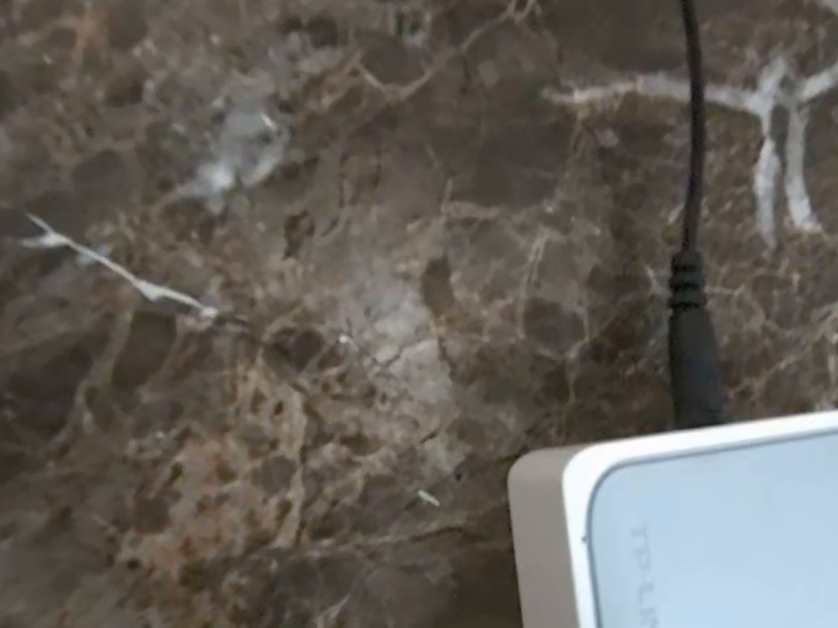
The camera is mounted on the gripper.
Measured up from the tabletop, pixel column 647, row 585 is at 2.2 cm.
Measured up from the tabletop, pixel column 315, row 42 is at 0.0 cm.
